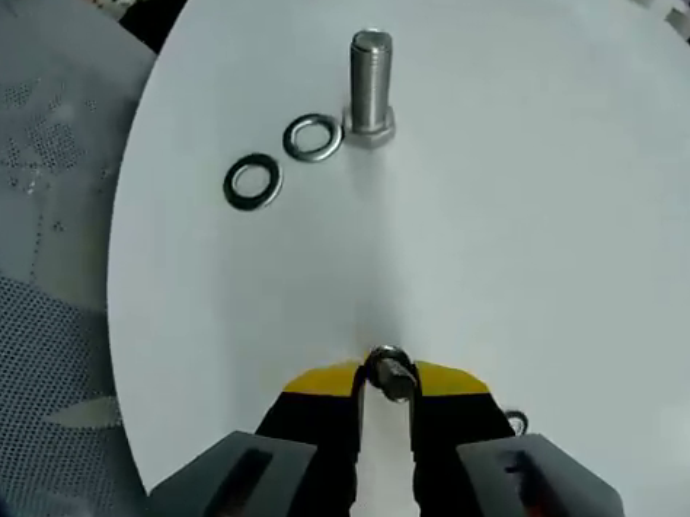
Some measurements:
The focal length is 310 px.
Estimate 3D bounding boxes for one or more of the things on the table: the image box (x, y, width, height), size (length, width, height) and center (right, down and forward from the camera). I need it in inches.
silver metal bolt: [344, 29, 50, 120], [1.0, 0.8, 2.7], [0.5, -3.1, 5.4] in

